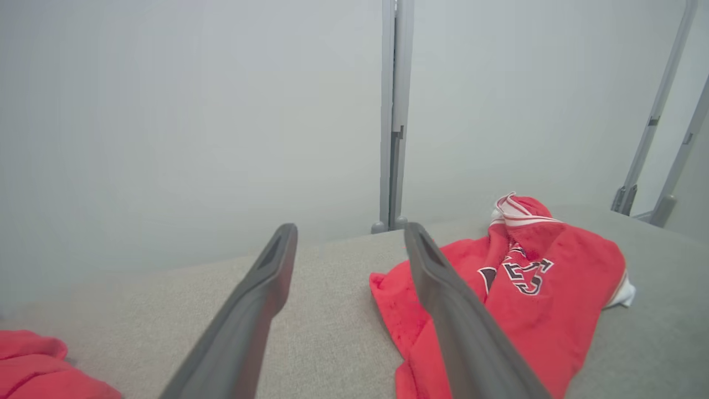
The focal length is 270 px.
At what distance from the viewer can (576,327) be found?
0.784ft

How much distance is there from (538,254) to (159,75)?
2.263ft

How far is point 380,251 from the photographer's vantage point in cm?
41.3

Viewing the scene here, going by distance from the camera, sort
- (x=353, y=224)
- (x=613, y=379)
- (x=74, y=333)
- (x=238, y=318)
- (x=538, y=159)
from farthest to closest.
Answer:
(x=538, y=159)
(x=353, y=224)
(x=74, y=333)
(x=613, y=379)
(x=238, y=318)

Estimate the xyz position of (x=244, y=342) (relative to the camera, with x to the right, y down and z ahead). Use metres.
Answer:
(-0.024, 0.033, 0.061)

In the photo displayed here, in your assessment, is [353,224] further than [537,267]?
Yes

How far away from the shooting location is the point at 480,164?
81.9 cm

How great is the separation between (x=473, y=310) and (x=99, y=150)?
70.5 cm

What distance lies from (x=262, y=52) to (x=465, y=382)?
0.62 m

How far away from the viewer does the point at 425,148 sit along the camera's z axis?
0.75 meters

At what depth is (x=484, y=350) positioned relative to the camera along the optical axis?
0.06m

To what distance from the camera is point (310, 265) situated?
0.39m

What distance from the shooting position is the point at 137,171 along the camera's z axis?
1.823ft

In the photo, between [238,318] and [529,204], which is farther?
[529,204]

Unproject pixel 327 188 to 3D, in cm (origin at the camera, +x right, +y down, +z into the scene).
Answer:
(-6.6, -1.4, 69.9)

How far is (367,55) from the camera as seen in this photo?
61.1 cm

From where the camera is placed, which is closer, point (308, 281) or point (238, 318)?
point (238, 318)

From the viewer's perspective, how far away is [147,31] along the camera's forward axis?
478mm

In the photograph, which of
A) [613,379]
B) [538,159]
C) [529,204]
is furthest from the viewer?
[538,159]

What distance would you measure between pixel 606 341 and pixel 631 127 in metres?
1.09

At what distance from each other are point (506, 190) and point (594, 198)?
447mm

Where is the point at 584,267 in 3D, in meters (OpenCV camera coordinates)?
(0.241, 0.077, 0.281)

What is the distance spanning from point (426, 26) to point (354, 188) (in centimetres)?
42.1
